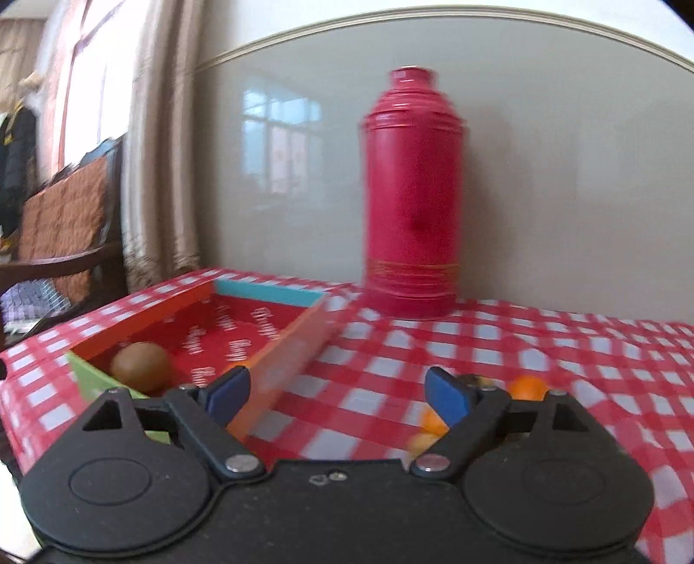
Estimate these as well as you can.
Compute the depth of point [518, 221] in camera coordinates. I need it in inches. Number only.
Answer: 18.3
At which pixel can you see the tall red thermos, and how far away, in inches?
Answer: [412, 195], 14.8in
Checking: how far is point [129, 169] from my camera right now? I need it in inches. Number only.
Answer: 24.1
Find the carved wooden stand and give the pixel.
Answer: No carved wooden stand visible
